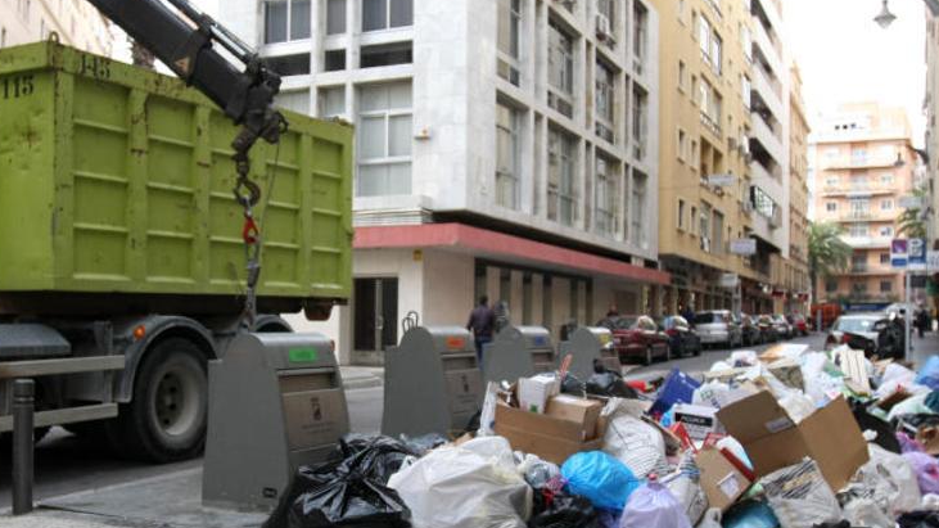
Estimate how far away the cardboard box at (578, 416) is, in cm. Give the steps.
Edges: (543, 413), (601, 413)
Physical span ≈ 36.2 cm
Span in pixels = 601 − 543 = 58 px
Focal length ≈ 1010 px
Distance = focal length × physical span ÷ span in pixels = 1010 × 36.2 ÷ 58 = 630.4 cm
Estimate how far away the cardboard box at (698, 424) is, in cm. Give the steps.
Edges: (671, 423), (718, 423)
Physical span ≈ 33.4 cm
Span in pixels = 718 − 671 = 47 px
Distance = focal length × physical span ÷ span in pixels = 1010 × 33.4 ÷ 47 = 717.7 cm
